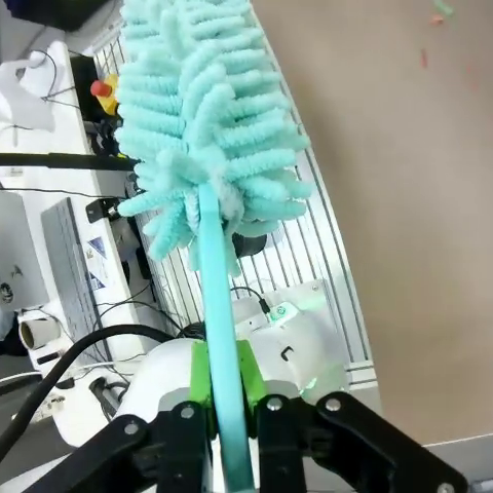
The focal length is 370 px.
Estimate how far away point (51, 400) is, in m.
1.034
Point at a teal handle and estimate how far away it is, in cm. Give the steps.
Pixel: (219, 317)
Opposite edges: (207, 339), (235, 336)
Apparent size = √((235 − 207)² + (339 − 336)²) = 28 px
Actual size ≈ 1.0 cm
Distance from the camera = focal length × actual size ÷ apparent size = 370 × 1.0 ÷ 28 = 13.2 cm
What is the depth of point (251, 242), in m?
0.706
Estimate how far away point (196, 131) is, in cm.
17.3
